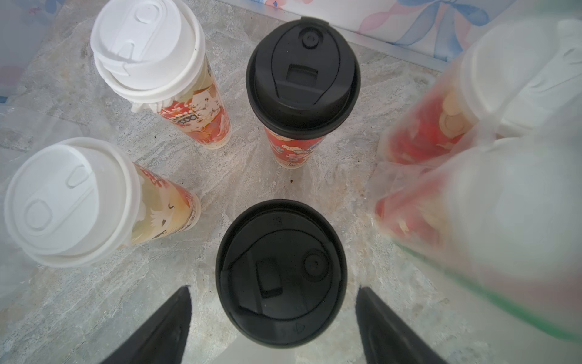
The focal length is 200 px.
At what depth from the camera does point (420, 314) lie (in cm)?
28.6

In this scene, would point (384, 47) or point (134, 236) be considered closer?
point (134, 236)

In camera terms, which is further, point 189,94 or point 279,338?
point 189,94

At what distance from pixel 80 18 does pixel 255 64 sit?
45.6cm

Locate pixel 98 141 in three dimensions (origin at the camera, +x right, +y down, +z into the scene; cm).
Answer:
(-13.6, -2.9, 15.5)

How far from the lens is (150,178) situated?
7.29 inches

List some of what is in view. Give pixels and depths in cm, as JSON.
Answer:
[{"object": "cream-printed cup", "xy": [72, 202], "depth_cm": 13.6}, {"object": "white-lidded red cup", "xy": [146, 50], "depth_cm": 15.3}]

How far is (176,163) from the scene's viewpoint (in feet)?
1.069

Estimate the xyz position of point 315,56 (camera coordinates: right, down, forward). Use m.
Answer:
(0.027, -0.085, 0.147)

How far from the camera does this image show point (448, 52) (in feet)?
1.140

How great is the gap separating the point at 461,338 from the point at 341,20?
0.497m

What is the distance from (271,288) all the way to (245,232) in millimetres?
35

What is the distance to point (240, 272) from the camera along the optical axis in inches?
4.98

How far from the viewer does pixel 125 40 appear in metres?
0.155

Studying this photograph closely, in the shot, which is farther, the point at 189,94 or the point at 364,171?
the point at 364,171

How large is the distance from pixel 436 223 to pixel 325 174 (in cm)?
17.0

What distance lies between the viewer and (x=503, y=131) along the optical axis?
14.7cm

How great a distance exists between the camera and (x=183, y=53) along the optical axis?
6.27 inches
